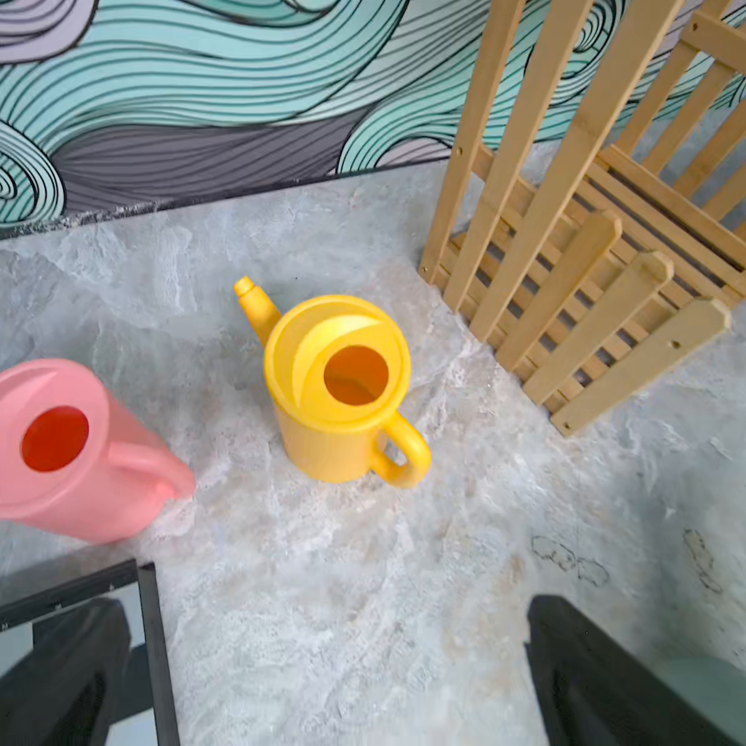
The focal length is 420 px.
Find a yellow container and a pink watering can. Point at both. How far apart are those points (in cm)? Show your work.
Yellow container: at (338, 355), depth ≈ 27.3 cm
Pink watering can: at (81, 457), depth ≈ 24.2 cm
Gap across the image ≈ 16.0 cm
Depth gap = 27.3 − 24.2 = 3.1 cm
Total distance = √(gap across the image² + depth gap²) = √(16.0² + 3.1²) = 16.3 cm
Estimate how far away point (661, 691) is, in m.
0.07
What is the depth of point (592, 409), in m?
0.32
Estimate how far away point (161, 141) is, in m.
0.46
